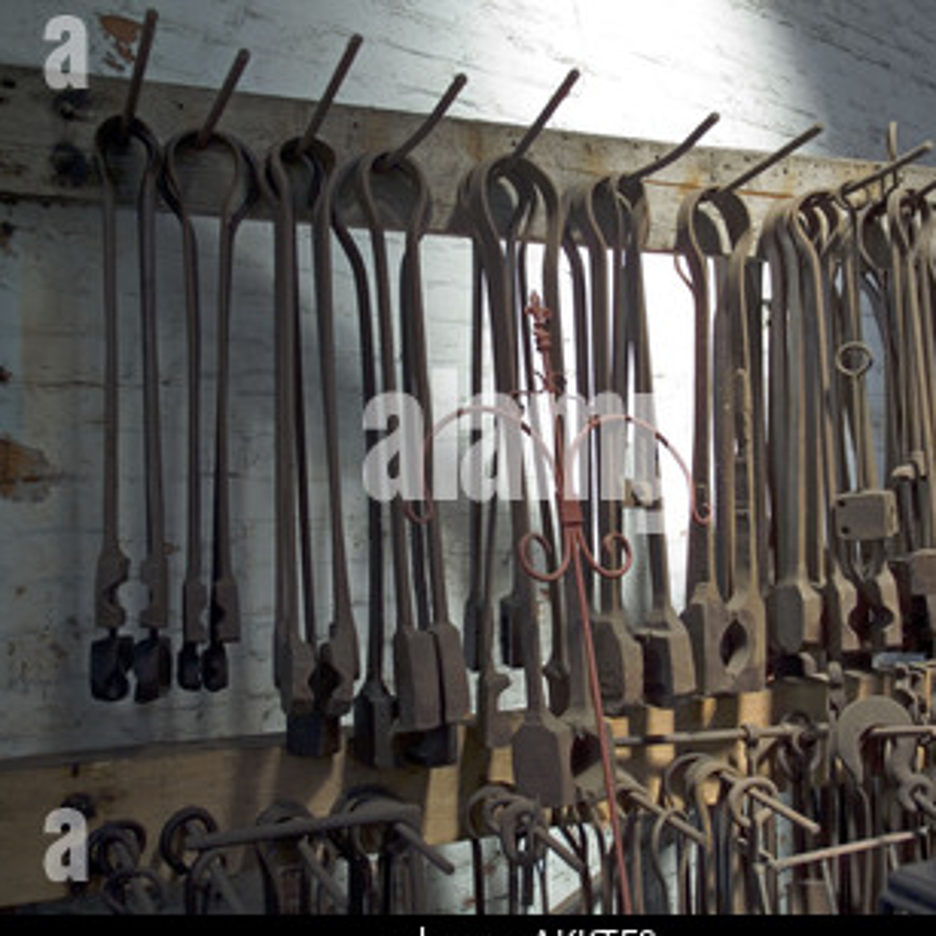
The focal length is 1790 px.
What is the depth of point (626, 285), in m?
1.866
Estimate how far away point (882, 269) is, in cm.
203.0
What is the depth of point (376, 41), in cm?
207.4
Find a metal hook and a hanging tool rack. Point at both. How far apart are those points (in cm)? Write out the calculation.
Metal hook: pixel (330, 92), depth ≈ 170.7 cm
Hanging tool rack: pixel (59, 141), depth ≈ 175.1 cm
Offset across the image ≈ 27.3 cm
Depth offset = 175.1 − 170.7 = 4.4 cm
Straight-line distance = √(offset across the image² + depth offset²) = √(27.3² + 4.4²) = 27.7 cm
